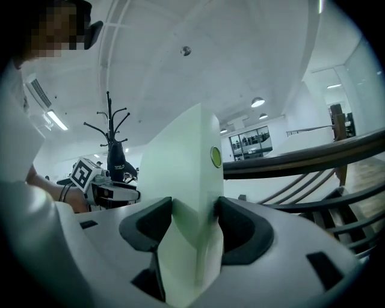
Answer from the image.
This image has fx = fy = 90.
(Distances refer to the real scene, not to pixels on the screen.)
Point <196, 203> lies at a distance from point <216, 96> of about four hundred seventy-six centimetres.
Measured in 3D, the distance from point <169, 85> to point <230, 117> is four hundred ninety-two centimetres.
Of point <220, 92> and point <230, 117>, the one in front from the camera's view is point <220, 92>.
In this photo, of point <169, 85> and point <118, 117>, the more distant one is point <118, 117>.
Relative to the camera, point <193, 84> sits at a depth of two hundred eighty-seven centimetres.
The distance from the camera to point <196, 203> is ten centimetres.
